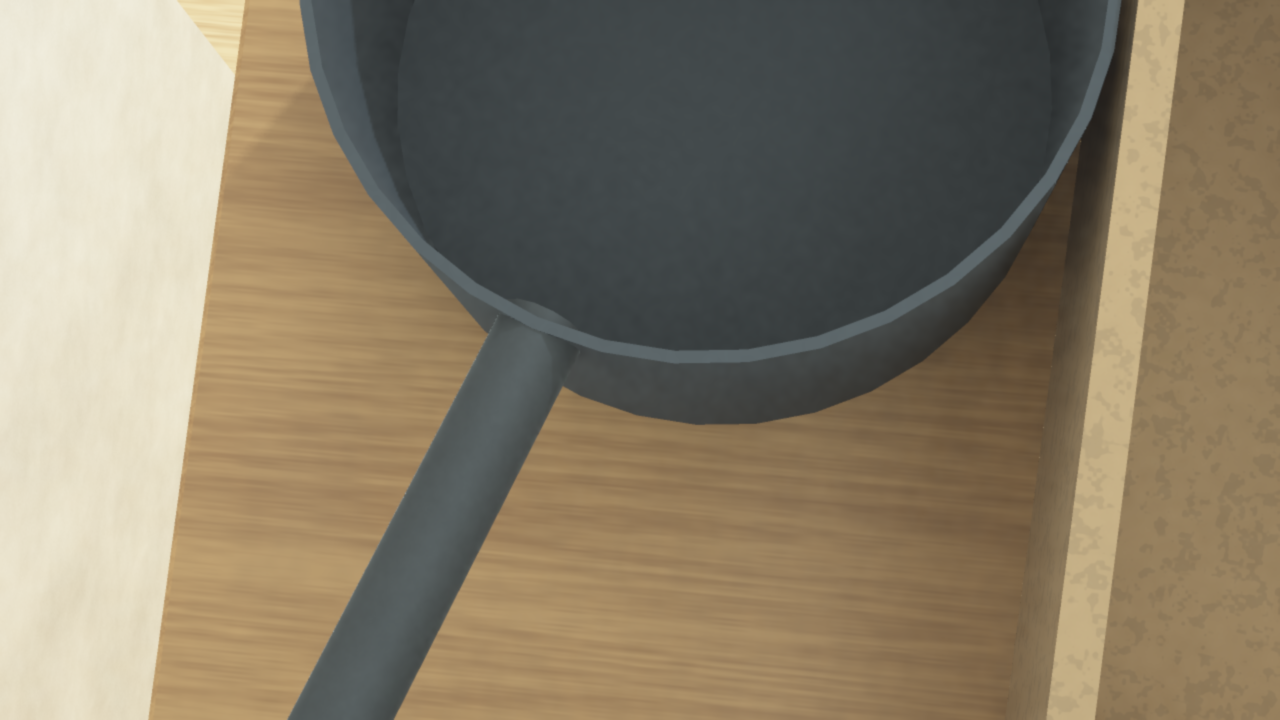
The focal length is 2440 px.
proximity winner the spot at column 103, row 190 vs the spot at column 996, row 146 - The spot at column 996, row 146.
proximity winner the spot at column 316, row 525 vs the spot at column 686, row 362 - The spot at column 686, row 362.
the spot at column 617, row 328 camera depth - 69.0 centimeters.
